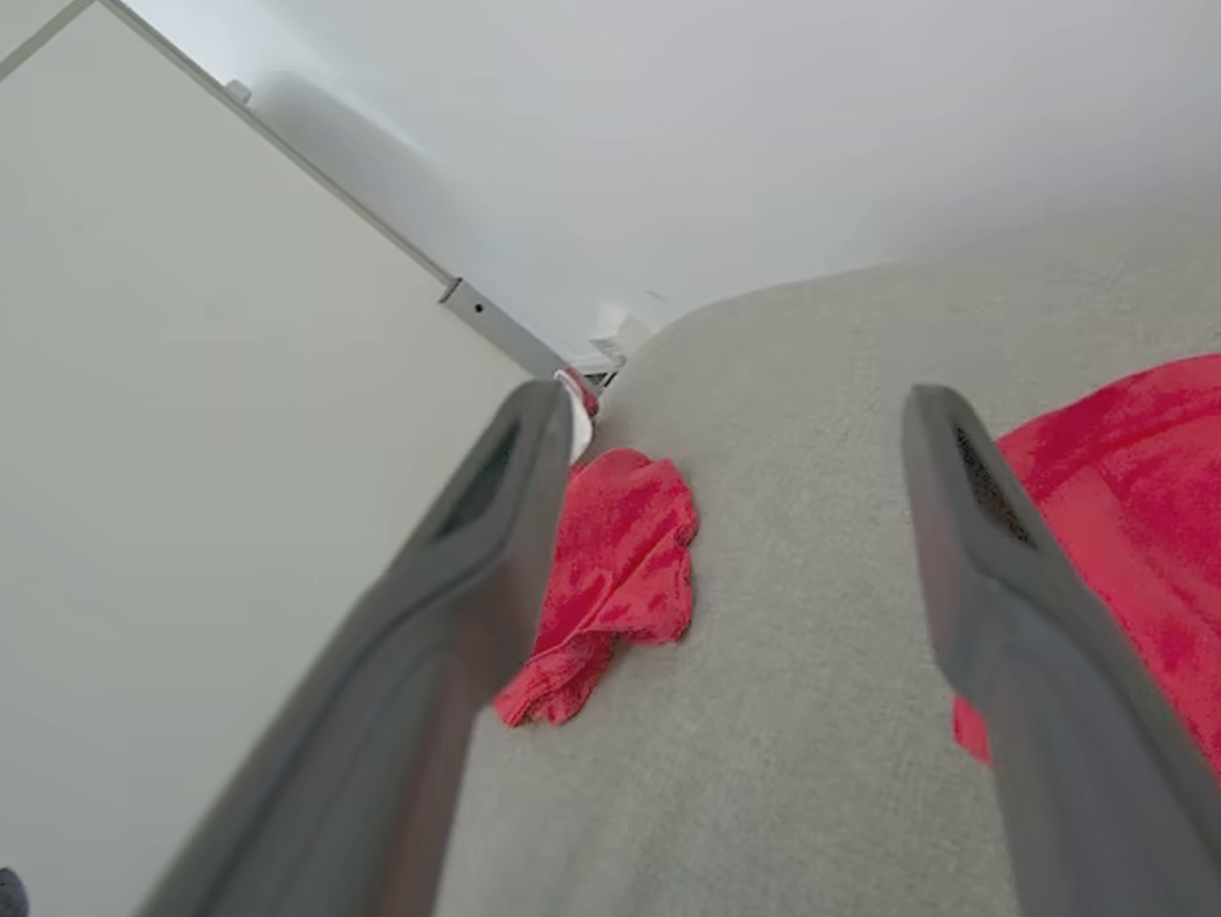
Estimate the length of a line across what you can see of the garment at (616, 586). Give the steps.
Physical span ~ 13.6 cm
Opposite edges: (575, 711), (658, 461)
Span in the image = sqrt((658 - 575)**2 + (711 - 461)**2) = 263 px
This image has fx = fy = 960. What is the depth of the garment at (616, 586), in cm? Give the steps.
Distance from the camera = focal length * physical span / span in the image = 960 * 13.6 / 263 = 49.6 cm
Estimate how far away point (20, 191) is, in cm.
79.5
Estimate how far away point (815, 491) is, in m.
0.484
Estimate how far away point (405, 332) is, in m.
1.117
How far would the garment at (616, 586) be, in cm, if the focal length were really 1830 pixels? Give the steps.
Distance from the camera = focal length * physical span / span in the image = 1830 * 13.6 / 263 = 94.6 cm
